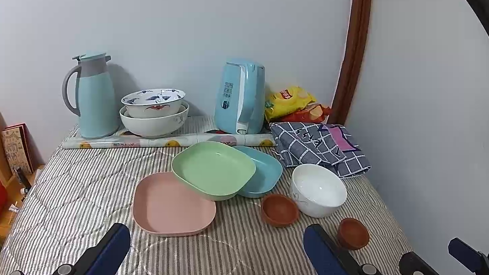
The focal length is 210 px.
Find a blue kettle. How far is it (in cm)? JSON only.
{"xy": [242, 90], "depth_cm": 50.6}
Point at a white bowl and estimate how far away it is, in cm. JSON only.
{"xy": [319, 192], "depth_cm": 40.4}
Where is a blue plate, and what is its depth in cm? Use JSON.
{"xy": [268, 172], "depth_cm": 46.2}
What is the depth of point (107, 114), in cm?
52.0
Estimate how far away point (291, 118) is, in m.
0.61
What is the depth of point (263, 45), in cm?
58.1
